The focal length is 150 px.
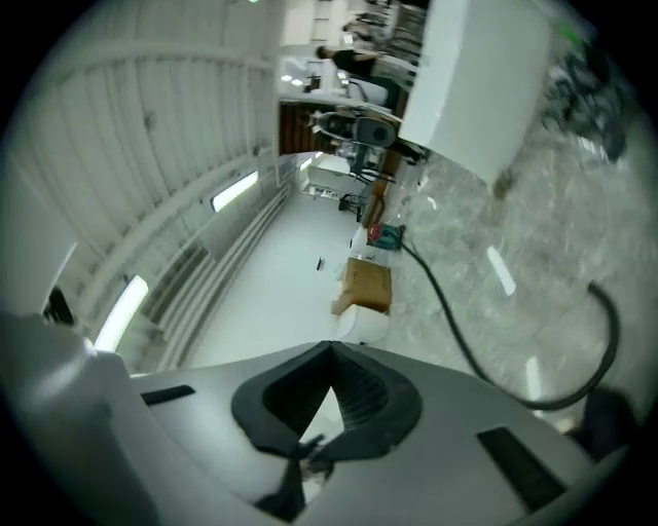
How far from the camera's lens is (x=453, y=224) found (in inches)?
42.07

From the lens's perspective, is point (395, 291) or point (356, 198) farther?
point (356, 198)

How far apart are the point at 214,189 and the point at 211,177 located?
0.949 feet

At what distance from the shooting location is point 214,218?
6.384 feet

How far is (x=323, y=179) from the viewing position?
5.00 metres

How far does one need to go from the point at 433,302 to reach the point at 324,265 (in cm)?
222.2

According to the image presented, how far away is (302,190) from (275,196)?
1658mm

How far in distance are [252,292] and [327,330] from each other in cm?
142.2

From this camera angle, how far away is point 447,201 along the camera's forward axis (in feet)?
3.85

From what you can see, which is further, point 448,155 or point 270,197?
point 270,197

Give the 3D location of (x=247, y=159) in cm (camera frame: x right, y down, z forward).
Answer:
(-148.1, -185.9, 223.3)

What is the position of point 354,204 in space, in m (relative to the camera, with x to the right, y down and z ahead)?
(0.687, -1.837, 4.528)

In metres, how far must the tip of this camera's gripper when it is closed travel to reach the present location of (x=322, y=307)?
2.54

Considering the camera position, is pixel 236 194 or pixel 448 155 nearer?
pixel 448 155

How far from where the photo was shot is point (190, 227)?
169.5 centimetres

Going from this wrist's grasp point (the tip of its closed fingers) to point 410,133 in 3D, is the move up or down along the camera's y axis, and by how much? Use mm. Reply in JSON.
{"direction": "up", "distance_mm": 1025}

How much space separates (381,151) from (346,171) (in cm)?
269.5

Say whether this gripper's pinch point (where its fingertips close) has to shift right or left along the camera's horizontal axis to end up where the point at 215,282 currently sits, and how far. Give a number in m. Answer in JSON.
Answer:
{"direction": "left", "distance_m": 1.803}

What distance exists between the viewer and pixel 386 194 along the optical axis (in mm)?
3203

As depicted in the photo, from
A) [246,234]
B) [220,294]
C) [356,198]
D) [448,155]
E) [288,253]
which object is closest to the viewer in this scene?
[448,155]

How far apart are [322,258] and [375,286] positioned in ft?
5.01

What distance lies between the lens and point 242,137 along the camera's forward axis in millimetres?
2036

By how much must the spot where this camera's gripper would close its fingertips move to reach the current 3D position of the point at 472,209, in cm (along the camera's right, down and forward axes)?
(104.2, -46.7, 76.9)

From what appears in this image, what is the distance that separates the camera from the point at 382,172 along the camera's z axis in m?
2.93

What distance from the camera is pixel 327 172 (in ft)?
15.35

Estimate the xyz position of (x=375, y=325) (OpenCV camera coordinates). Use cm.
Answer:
(52.9, 71.8, 176.1)

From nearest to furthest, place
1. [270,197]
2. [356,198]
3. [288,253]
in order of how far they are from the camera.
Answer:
1. [288,253]
2. [270,197]
3. [356,198]
